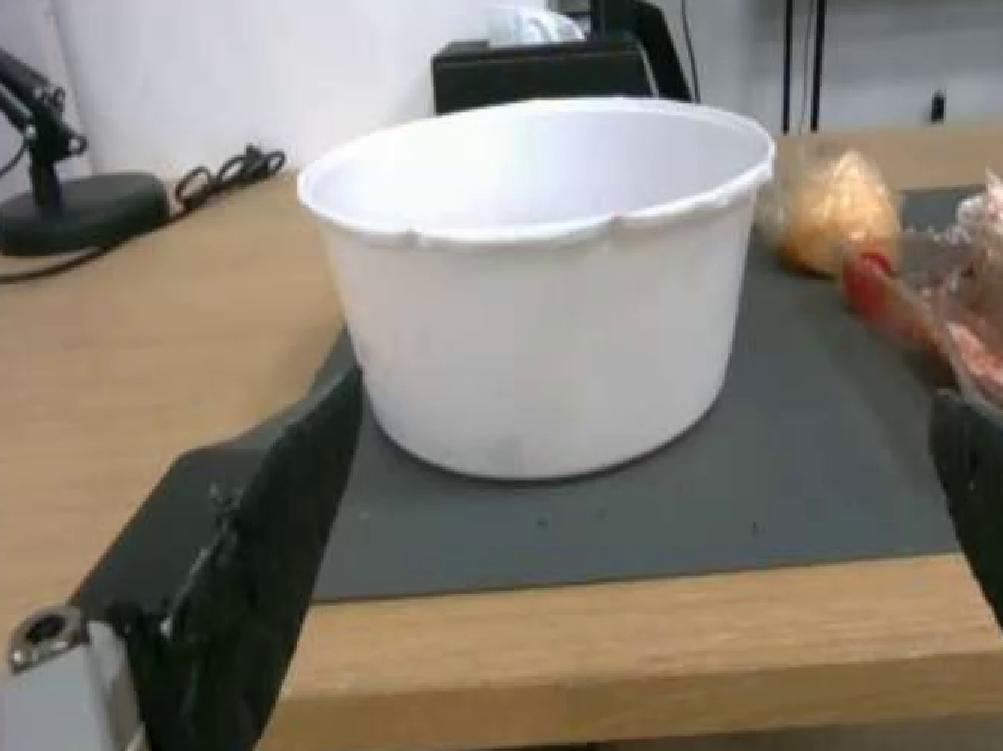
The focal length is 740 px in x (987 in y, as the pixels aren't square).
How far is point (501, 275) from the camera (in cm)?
27.9
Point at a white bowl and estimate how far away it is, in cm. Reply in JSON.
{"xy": [539, 252], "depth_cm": 27.5}
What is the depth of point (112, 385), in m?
0.441
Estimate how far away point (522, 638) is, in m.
0.263
